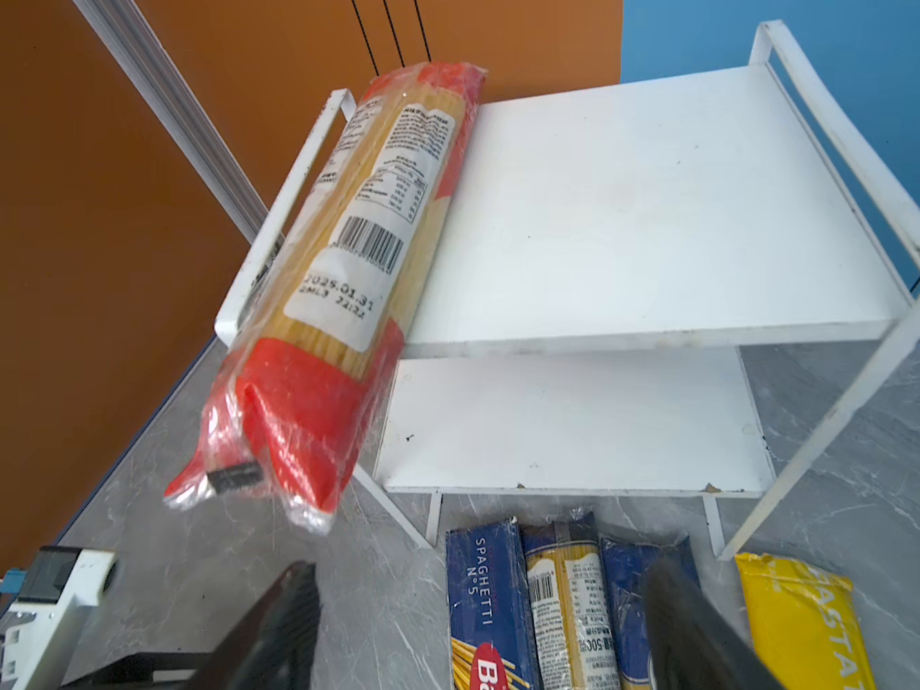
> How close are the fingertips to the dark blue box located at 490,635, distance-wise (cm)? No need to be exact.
37 cm
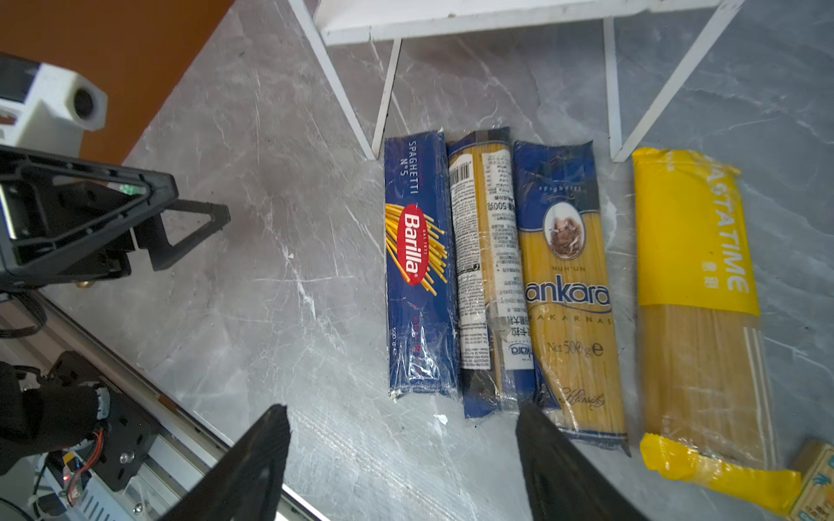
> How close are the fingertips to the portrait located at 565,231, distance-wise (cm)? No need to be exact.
25 cm
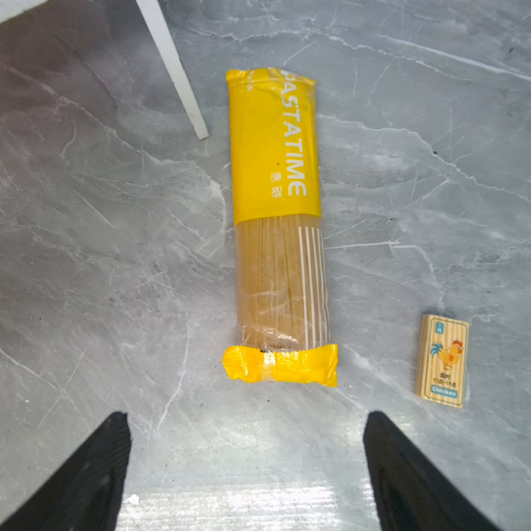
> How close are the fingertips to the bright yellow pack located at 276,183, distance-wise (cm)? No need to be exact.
19 cm
